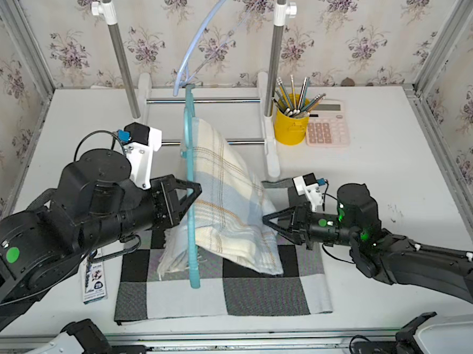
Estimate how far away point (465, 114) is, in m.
1.082
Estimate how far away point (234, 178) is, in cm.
76.0
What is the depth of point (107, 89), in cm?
125.2
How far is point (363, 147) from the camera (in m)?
1.091
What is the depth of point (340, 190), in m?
0.712
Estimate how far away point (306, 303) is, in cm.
81.6
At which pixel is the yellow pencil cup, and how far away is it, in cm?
(288, 130), 103.7 cm
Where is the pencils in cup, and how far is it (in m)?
(291, 103), 1.065 m
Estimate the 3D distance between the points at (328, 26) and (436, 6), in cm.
28.3
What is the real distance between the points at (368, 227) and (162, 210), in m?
0.389
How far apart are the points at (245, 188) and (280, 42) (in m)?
0.348
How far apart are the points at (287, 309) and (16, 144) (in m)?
0.824
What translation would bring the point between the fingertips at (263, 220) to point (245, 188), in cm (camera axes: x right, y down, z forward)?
-3.9, -7.5, -4.1
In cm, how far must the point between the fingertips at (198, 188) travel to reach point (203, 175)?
9.5
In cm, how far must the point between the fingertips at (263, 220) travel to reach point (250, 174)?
10.1
